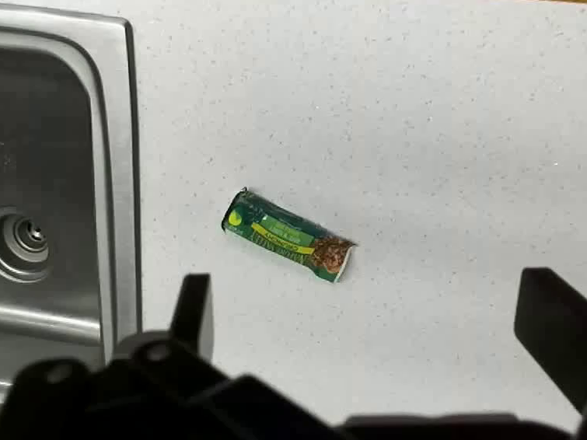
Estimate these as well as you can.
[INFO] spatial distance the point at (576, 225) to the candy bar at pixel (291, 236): 26 cm
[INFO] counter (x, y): (455, 150)
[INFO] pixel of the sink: (120, 189)
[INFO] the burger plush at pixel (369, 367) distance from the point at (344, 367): not in the image
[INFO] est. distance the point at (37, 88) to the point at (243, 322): 38 cm
